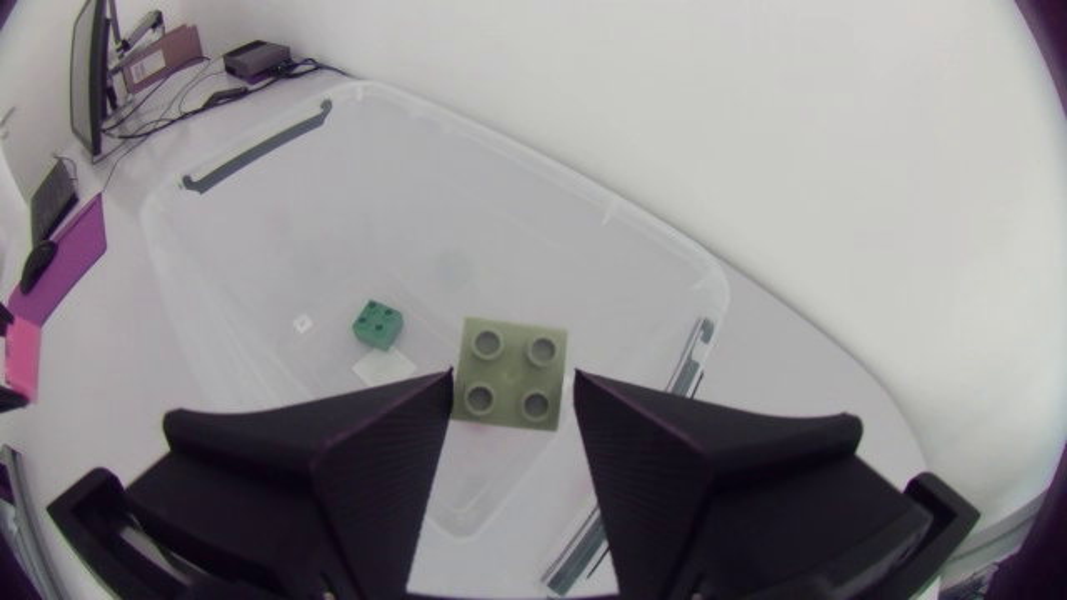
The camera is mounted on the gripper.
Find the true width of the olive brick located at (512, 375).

3.5 cm

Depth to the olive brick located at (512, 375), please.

12.7 cm

